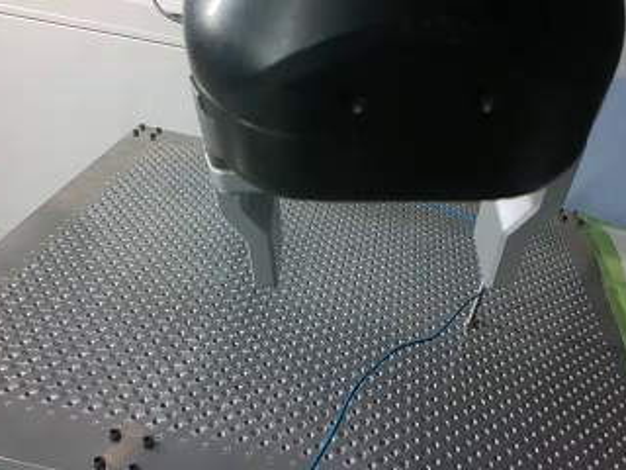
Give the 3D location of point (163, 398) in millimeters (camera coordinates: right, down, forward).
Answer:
(-142, 155, 567)

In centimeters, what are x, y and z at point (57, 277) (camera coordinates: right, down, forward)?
(-29.6, 4.9, 70.4)

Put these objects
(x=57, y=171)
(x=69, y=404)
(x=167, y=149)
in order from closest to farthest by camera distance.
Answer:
(x=69, y=404), (x=167, y=149), (x=57, y=171)

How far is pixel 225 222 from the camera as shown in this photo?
862 mm

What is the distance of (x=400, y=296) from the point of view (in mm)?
766

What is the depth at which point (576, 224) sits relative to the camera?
3.353 ft

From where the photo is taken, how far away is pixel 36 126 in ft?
5.508

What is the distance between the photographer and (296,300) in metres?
0.727

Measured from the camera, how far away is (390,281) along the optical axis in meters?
0.792

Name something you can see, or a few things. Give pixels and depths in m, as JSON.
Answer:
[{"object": "thin metal post", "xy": [474, 312], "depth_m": 0.726}]

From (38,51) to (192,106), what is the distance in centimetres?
41.0

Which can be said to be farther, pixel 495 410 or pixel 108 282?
pixel 108 282

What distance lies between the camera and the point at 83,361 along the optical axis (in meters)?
0.595

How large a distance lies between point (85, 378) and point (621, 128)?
4.009 ft

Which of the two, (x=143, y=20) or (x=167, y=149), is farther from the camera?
(x=143, y=20)

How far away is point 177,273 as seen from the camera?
741 millimetres

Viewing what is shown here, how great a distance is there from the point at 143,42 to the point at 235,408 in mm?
1193

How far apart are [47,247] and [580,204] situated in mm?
996
